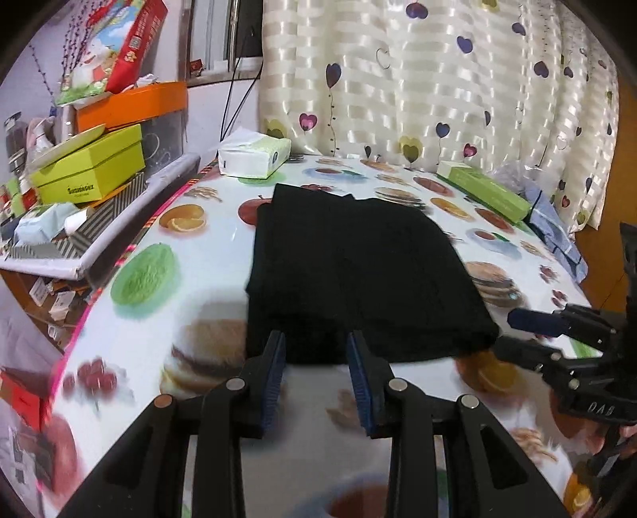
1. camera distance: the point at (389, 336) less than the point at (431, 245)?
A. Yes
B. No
A
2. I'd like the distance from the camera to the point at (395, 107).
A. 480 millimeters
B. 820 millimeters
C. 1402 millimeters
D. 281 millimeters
A
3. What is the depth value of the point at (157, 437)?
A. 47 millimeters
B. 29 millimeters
A
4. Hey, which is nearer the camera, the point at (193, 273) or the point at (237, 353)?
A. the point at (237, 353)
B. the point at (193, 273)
A
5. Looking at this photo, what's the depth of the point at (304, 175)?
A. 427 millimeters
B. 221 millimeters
A
